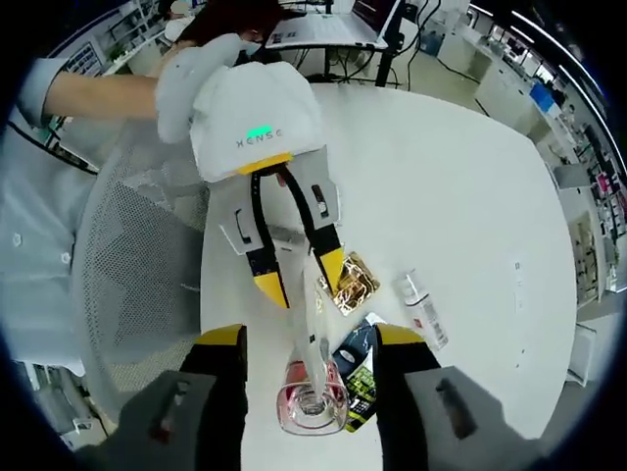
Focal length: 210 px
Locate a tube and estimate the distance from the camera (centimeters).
(x=308, y=324), 8 cm
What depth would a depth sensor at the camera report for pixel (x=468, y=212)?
30 cm
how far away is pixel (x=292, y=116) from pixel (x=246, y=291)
24 cm
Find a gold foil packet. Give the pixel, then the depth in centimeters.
(x=348, y=285), 26 cm
